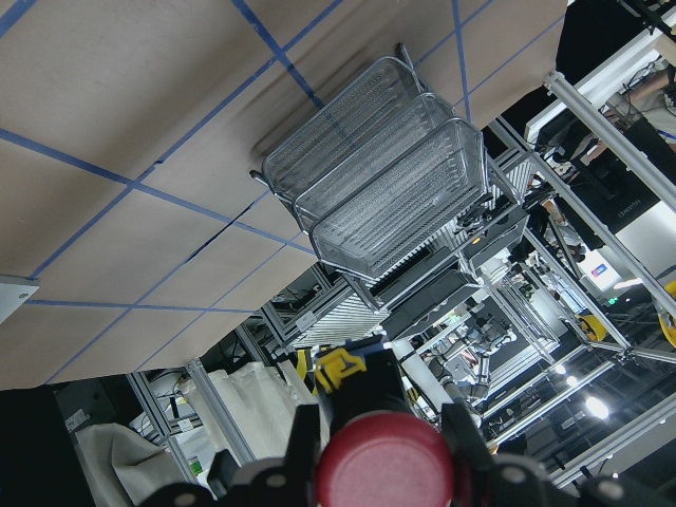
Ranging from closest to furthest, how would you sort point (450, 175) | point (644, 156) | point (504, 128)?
point (450, 175) < point (644, 156) < point (504, 128)

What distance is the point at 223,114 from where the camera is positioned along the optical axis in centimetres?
60.0

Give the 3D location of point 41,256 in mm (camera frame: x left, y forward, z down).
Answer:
(377, 616, 1)

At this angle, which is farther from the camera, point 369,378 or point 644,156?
point 644,156

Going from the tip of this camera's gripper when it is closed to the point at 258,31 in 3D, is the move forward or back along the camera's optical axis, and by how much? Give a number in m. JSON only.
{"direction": "forward", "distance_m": 0.363}

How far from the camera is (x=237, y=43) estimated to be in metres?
0.52

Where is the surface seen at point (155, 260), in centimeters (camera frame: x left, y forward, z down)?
(29.8, 79.1, 0.8)

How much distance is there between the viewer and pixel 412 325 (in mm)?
2059

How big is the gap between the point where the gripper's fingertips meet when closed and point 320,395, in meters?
0.02

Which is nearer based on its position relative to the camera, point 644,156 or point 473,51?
point 473,51

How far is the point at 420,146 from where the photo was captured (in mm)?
608

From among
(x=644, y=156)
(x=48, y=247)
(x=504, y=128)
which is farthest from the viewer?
(x=504, y=128)

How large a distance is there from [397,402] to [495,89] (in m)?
1.03

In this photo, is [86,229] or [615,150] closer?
[86,229]

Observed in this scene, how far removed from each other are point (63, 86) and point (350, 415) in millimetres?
435

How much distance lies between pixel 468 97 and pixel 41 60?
797 millimetres

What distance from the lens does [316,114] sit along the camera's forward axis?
0.68 metres

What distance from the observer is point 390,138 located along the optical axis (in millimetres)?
668

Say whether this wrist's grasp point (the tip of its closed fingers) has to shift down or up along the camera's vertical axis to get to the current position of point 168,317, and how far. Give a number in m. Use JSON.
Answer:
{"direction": "down", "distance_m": 0.070}

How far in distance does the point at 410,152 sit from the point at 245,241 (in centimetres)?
43.2

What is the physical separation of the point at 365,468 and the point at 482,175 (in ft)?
2.41

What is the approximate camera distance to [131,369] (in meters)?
1.14

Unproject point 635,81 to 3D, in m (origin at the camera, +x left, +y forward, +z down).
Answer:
(-1.314, 2.178, -0.775)

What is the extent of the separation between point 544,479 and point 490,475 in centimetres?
1.3

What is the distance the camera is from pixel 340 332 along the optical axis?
2425mm

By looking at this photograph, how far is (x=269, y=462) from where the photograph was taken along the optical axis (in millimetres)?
120

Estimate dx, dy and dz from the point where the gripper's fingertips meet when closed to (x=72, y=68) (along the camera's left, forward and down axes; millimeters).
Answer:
(250, 271, -223)
